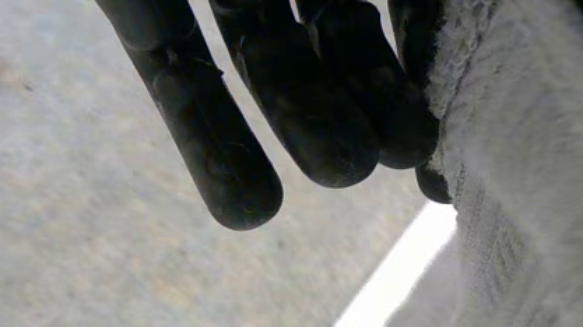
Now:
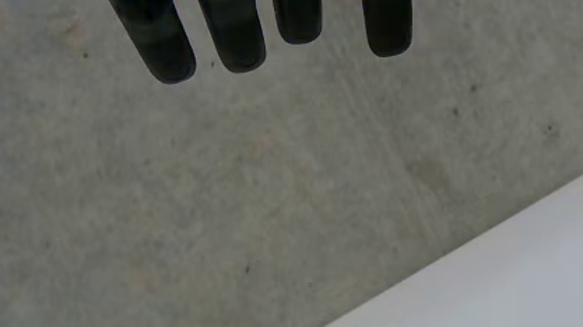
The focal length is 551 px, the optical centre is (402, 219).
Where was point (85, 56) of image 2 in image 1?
[29, 90]
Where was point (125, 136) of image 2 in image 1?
[104, 156]
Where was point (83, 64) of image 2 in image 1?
[30, 99]
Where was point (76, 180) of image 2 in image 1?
[73, 219]
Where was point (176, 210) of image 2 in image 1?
[187, 211]
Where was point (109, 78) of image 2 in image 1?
[64, 104]
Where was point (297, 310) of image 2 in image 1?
[344, 266]
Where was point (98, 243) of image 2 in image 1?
[123, 274]
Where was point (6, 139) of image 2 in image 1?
out of view
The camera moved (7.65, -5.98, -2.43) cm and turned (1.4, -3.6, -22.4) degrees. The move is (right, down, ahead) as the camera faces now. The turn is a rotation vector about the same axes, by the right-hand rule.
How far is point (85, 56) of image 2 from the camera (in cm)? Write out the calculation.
In image 1: (29, 90)
Lens distortion: small
With the camera's turn undone = (29, 90) rotated by (-1.4, 3.6, 22.4) degrees = (150, -12)
Parallax in y = -12 - 56 = -68 px
Pixels from centre = -12 - 219 = -231 px
Depth = (focal length · move down - pixels from centre · move ahead) / parallax = (551 · (-5.98) - (-231) · (-2.43)) / (-68) = (-3294.98 - 561.33) / (-68) = -3856.31 / (-68) = 56.7 cm
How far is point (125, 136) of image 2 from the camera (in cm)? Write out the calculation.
In image 1: (104, 156)
Lens distortion: small
With the camera's turn undone = (104, 156) rotated by (-1.4, 3.6, 22.4) degrees = (190, 72)
Parallax in x = 190 - 125 = 65 px
Pixels from centre = 190 - 402 = -212 px
Depth = (focal length · move right - pixels from centre · move ahead) / parallax = (551 · 7.65 - (-212) · (-2.43)) / 65 = (4215.15 - 515.16) / 65 = 3699.99 / 65 = 56.9 cm
